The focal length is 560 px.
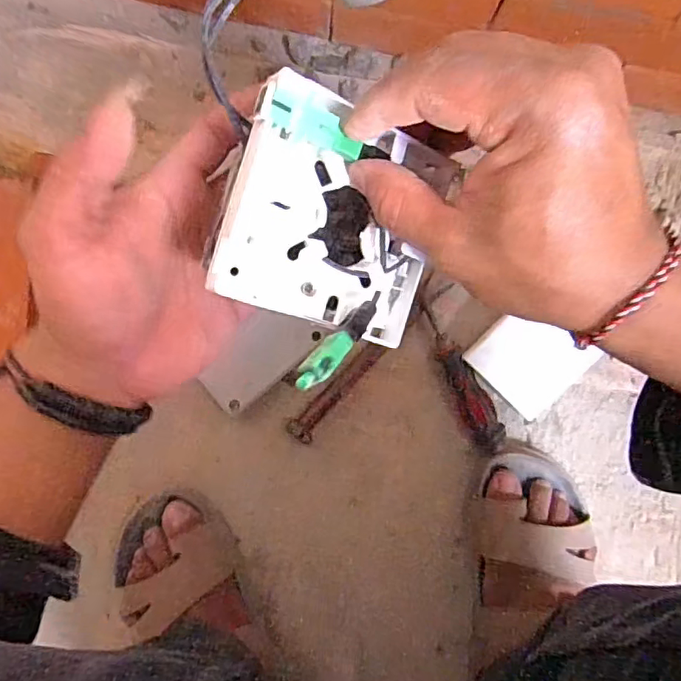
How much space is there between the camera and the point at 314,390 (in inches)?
19.49

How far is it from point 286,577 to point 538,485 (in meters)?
0.24

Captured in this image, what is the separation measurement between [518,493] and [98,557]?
36.5cm

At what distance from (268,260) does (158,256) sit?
0.05 m

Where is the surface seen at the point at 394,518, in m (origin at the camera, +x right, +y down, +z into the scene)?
(0.049, 0.162, 0.513)

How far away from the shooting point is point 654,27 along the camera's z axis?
381mm

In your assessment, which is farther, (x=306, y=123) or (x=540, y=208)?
(x=306, y=123)

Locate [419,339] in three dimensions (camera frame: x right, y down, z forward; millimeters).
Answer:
(69, -1, 490)

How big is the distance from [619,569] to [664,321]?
0.42 meters

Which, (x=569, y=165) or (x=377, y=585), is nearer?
(x=569, y=165)

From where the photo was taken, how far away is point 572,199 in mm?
174

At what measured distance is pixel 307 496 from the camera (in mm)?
510

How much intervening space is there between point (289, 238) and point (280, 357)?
263 millimetres

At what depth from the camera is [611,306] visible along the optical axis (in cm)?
19.0

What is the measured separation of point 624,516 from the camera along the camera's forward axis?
512mm

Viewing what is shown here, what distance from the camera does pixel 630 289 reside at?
0.613 feet

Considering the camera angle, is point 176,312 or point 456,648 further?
point 456,648

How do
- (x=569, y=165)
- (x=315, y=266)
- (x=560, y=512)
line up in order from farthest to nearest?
(x=560, y=512), (x=315, y=266), (x=569, y=165)

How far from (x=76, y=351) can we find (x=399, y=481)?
34.9 centimetres

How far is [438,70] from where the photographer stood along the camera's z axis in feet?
0.59

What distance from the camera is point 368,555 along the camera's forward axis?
20.30 inches

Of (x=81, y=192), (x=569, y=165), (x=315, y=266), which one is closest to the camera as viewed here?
(x=569, y=165)

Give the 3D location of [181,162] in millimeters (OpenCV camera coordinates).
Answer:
(-71, -80, 251)
